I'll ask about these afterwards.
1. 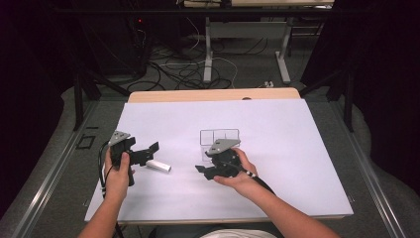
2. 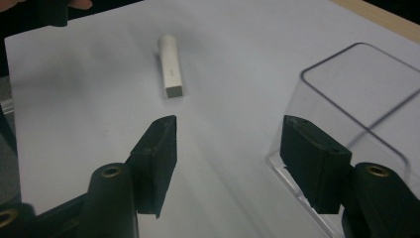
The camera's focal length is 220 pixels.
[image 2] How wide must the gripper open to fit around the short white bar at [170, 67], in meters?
0.020m.
